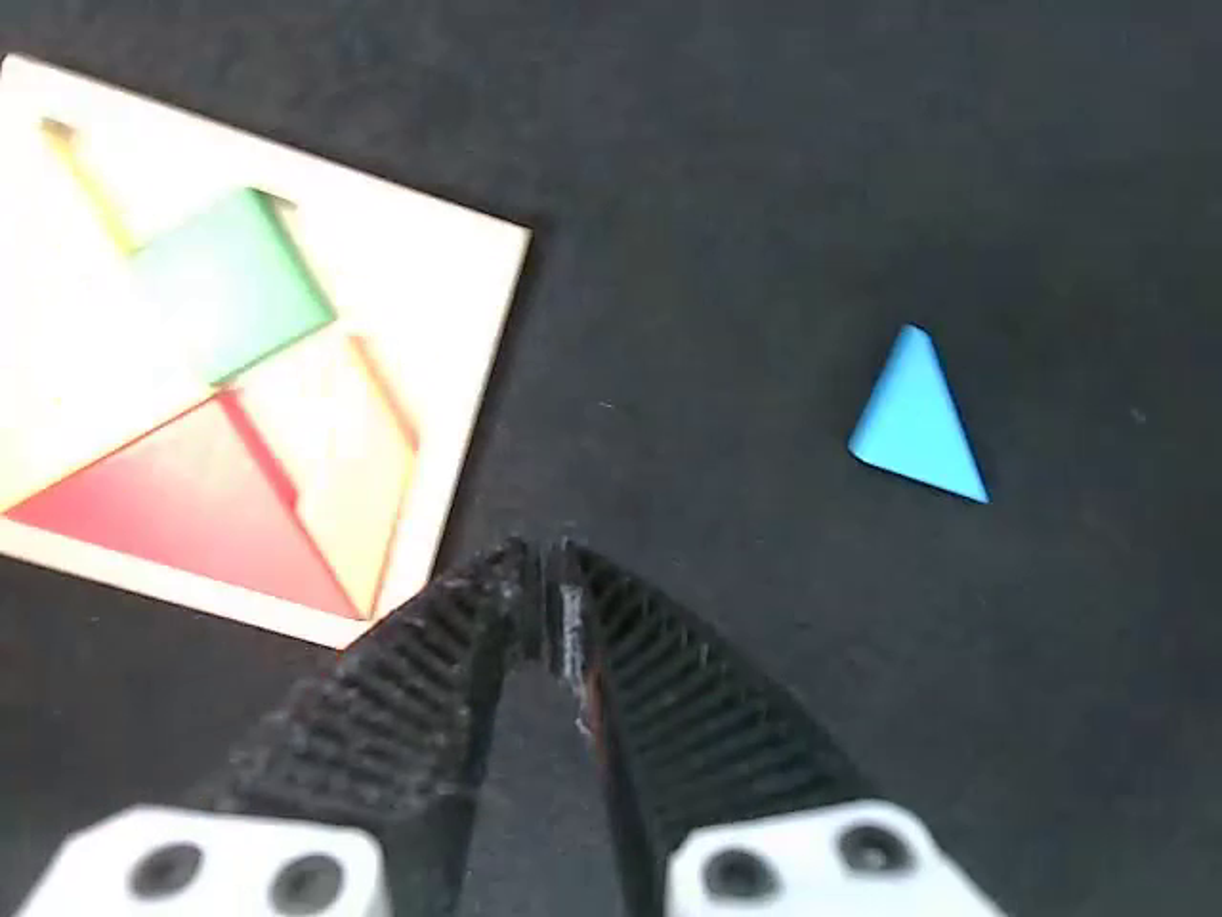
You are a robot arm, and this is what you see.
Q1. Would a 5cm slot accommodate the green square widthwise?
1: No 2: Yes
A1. 2

